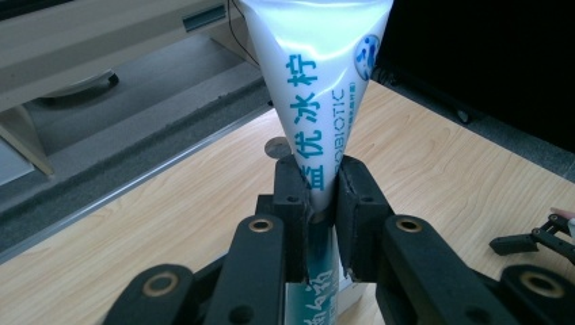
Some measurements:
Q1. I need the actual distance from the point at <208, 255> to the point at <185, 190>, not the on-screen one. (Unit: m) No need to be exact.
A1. about 0.11m

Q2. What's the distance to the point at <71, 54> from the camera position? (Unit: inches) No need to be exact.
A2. about 42in

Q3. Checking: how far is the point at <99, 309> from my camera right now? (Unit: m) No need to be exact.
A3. about 0.33m

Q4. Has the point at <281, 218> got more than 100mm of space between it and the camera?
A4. no

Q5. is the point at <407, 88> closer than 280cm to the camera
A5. yes

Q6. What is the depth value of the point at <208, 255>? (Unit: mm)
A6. about 360mm

